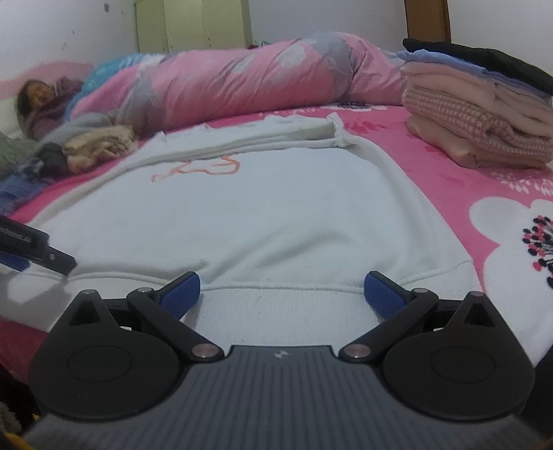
(1) So how far away from us is point <461, 36> in this picture?
[A] 175.7 cm
[B] 115.4 cm
Solution: B
(2) Point <424, 62> is how far from the camera?
[A] 110.2 cm
[B] 34.8 cm
[C] 196.0 cm
[D] 61.9 cm
Solution: B
(3) What's the range from the camera to point <90, 206>?
[A] 41.5 cm
[B] 29.5 cm
Solution: B
(4) When you look at this photo, can you tell me which of the two, point <235, 80> or point <259, 224>, is positioned farther away from the camera that took it?
[A] point <235, 80>
[B] point <259, 224>
Solution: A
